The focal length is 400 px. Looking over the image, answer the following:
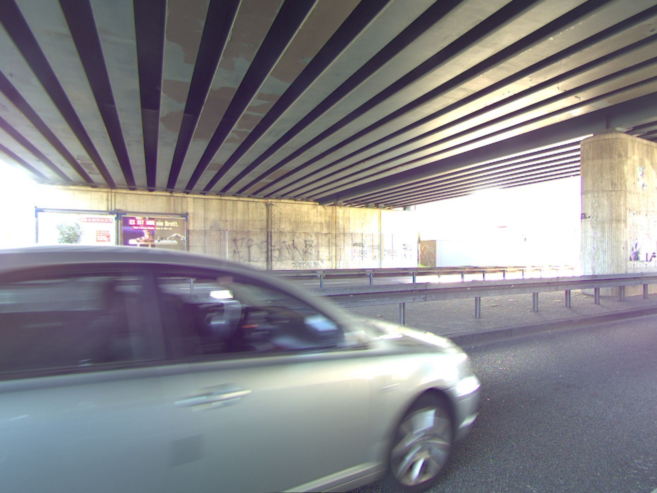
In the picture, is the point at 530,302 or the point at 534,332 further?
the point at 530,302

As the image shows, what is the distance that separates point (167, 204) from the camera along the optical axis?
944 inches

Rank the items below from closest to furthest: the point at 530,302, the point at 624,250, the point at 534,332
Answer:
the point at 534,332, the point at 530,302, the point at 624,250

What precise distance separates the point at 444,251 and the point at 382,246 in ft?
25.8

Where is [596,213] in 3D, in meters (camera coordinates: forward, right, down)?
(12.53, 8.09, -0.97)

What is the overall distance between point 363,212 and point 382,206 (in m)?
1.92

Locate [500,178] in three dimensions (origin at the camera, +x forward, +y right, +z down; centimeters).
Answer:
(2292, 959, -361)

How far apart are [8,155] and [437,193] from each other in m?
25.0

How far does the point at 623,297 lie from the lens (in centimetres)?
1131

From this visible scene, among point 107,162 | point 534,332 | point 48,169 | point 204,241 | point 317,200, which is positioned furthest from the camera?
point 317,200

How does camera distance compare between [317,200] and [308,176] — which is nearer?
[308,176]

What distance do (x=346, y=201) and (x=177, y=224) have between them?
48.1 ft

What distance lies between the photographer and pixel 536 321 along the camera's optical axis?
770 cm

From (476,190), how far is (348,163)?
11.8 m

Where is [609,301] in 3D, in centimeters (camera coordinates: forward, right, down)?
(1040, 707, 133)

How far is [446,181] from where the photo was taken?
79.2 ft

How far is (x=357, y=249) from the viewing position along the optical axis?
31552 mm

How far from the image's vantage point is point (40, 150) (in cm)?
1528

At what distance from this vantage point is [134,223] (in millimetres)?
22972

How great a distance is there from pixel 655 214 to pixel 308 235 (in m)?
19.7

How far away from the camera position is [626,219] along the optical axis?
1264 centimetres

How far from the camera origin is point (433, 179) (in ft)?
78.1

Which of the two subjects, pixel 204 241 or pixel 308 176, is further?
pixel 204 241
